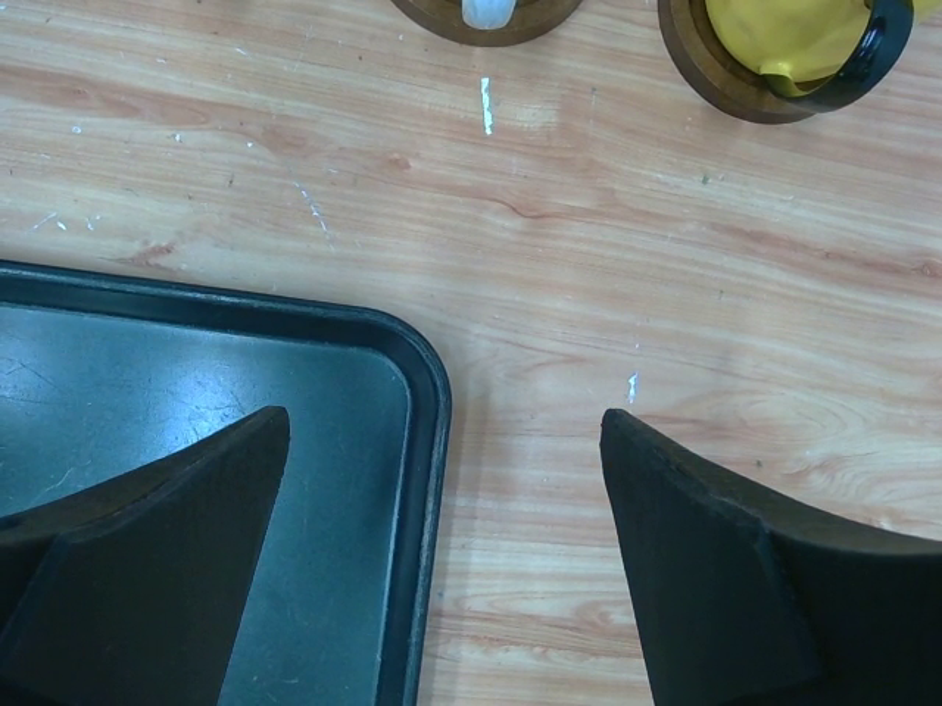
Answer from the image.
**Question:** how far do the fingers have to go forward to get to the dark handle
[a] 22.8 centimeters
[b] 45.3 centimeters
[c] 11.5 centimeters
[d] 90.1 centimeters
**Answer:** c

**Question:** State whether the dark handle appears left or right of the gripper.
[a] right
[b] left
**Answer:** a

